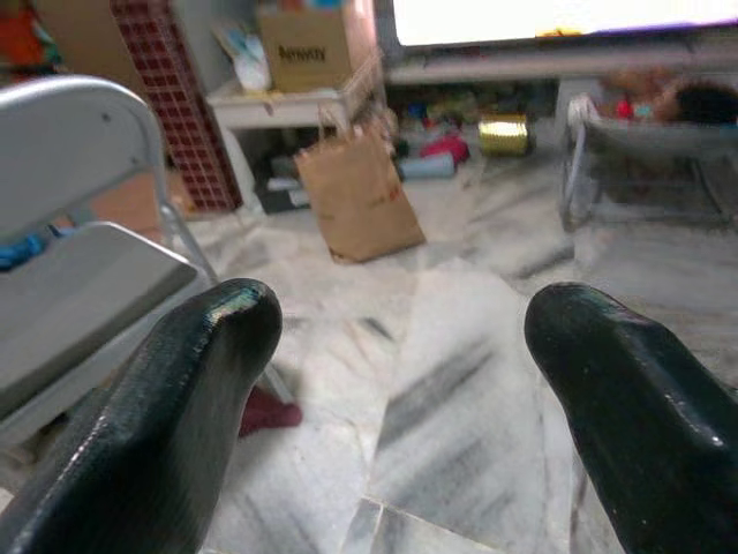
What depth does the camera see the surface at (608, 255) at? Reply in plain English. I'd estimate 1.244 metres.
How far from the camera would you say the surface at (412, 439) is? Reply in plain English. It's 0.921 metres away.
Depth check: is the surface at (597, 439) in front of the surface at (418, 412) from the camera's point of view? yes
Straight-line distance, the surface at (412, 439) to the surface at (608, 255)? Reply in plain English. Around 0.734 metres.
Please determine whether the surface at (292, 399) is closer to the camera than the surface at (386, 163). yes
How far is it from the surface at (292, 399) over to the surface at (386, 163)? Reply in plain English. Roughly 0.654 metres in a straight line.
